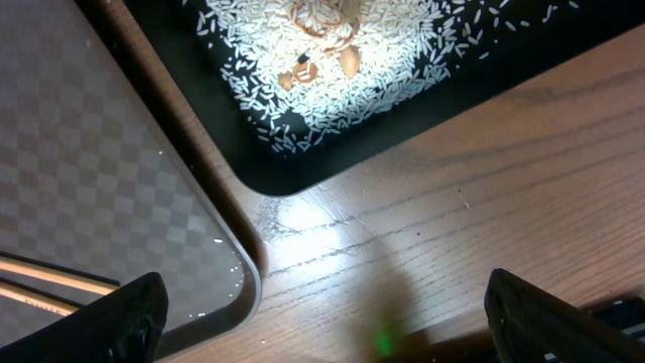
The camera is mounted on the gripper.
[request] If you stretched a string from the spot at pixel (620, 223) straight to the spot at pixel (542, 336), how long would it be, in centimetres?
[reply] Roughly 22.2 cm.
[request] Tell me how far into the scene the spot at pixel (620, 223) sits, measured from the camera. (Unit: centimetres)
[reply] Around 22.6 cm.
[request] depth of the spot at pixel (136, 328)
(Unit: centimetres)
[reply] About 8.2 cm.
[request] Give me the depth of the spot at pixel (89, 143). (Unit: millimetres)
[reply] Around 205 mm.
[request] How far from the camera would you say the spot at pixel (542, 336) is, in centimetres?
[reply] 7.2 cm or so.
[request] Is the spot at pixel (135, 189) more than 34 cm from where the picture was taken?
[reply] No
